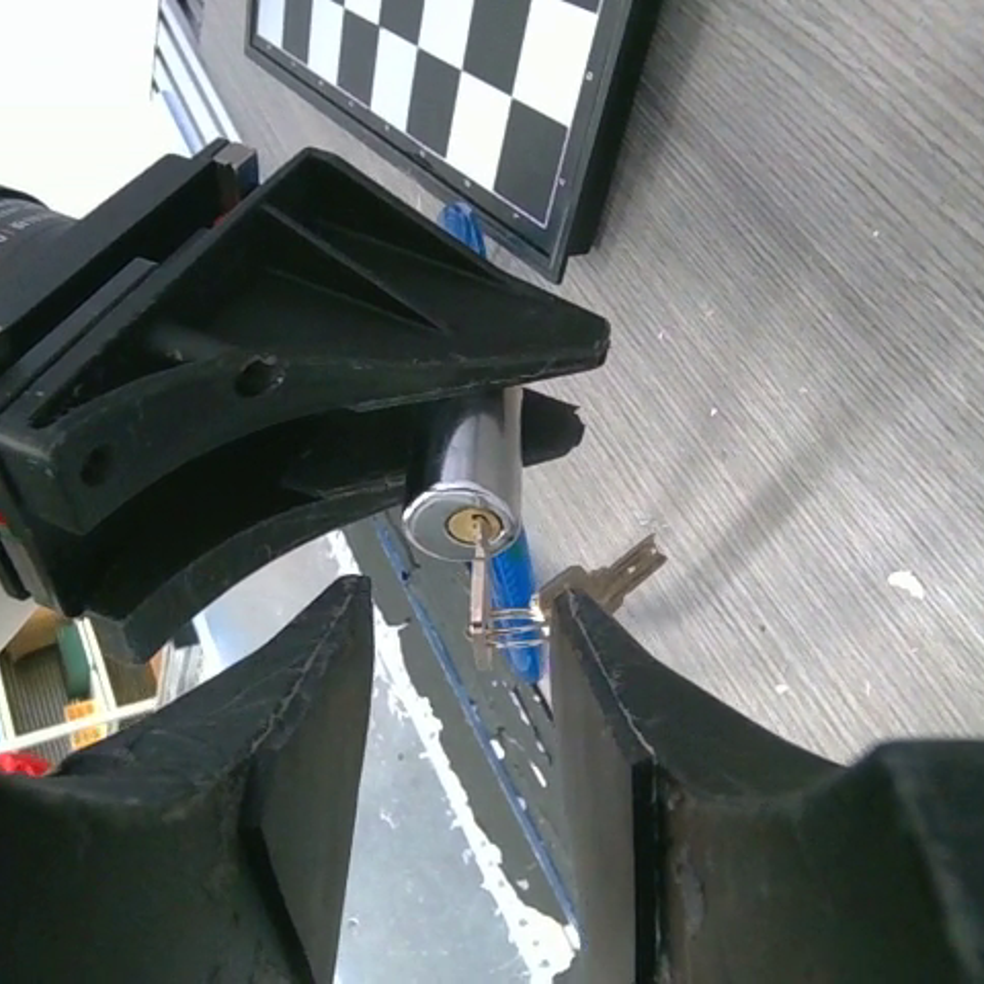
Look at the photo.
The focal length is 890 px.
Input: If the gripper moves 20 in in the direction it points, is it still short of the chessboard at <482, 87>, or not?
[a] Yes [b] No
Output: [b] No
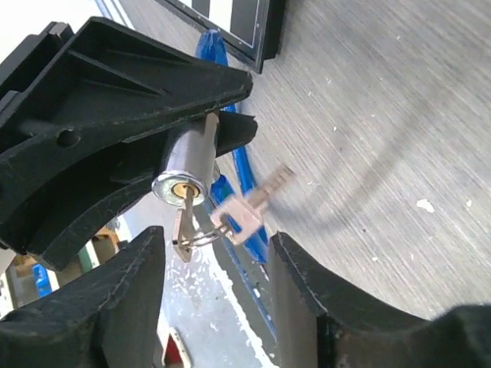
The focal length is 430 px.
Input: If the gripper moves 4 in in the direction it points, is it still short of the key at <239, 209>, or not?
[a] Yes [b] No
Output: [b] No
